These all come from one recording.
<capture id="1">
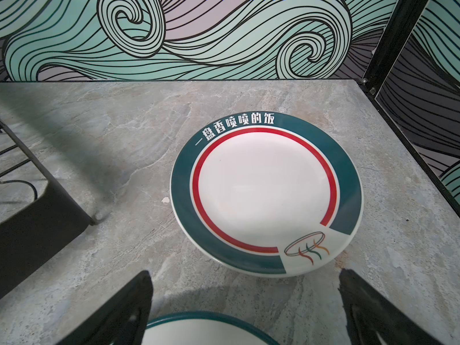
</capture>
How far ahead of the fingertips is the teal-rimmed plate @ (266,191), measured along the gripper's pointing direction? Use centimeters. 12.0 cm
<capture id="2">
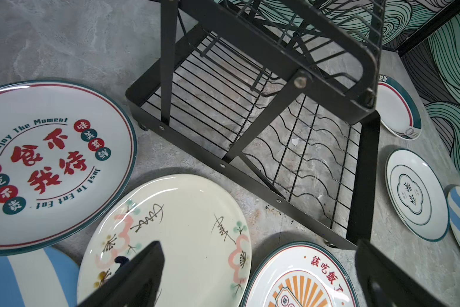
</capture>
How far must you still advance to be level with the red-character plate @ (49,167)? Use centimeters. 14.9 cm
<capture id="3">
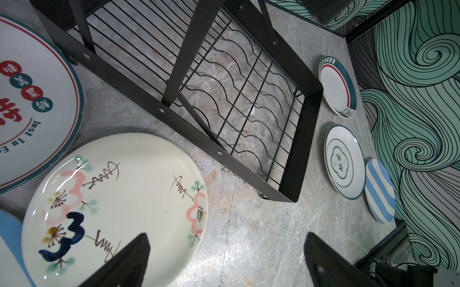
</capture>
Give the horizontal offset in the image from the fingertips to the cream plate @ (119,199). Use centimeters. 14.2 cm to the left
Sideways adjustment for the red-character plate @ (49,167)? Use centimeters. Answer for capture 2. 26.2 cm to the left
